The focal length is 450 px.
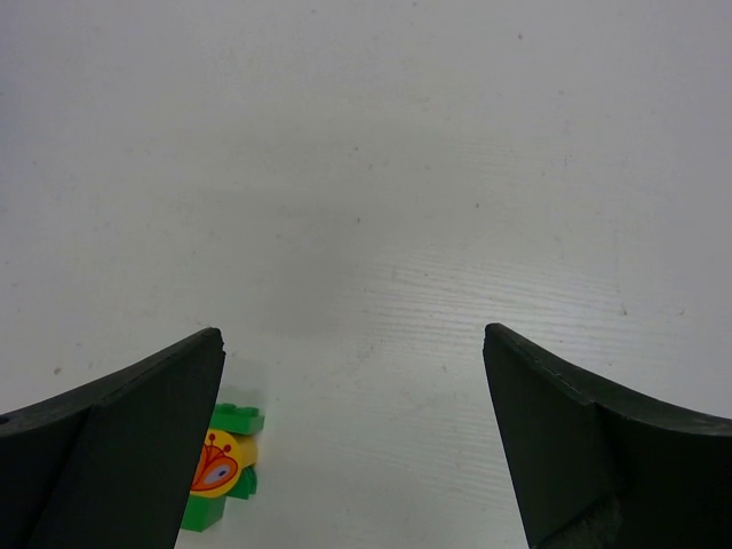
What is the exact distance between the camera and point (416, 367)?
0.304 meters

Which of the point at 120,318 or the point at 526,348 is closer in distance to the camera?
the point at 526,348

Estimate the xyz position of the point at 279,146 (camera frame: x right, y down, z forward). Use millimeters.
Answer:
(-70, -103, 354)

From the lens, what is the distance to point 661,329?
11.83 inches

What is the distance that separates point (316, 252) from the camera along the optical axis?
0.330 meters

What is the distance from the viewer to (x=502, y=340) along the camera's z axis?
126mm

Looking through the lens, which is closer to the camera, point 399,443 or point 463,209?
point 399,443

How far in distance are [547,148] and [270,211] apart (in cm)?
21.4

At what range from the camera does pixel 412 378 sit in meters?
0.303

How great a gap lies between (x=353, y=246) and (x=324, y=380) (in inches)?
3.82

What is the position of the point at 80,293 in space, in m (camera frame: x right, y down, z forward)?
(-0.215, 0.012, 0.334)

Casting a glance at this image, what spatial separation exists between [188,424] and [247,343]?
7.83 inches

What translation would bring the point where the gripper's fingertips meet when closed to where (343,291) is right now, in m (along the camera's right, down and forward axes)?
(-0.012, -0.010, 0.172)

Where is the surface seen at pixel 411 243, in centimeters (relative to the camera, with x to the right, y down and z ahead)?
(3.1, -2.5, 32.7)

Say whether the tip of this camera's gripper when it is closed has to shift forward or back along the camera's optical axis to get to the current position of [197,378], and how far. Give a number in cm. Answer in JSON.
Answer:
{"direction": "back", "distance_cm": 2.2}

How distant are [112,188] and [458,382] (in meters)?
0.303

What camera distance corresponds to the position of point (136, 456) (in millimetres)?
95

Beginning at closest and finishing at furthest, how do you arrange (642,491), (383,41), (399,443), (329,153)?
1. (642,491)
2. (399,443)
3. (329,153)
4. (383,41)

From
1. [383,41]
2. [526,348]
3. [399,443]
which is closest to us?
[526,348]

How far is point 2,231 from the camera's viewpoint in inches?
13.84

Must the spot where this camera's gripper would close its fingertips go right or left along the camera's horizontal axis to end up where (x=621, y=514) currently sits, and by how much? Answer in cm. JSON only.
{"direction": "right", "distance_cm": 4.4}

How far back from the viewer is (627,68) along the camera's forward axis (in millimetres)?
353

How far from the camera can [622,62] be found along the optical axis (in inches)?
13.97

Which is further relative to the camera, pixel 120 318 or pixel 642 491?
pixel 120 318

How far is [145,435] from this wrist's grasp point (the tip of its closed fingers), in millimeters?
69

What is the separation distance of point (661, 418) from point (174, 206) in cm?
34.7

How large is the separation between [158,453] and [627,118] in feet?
1.245
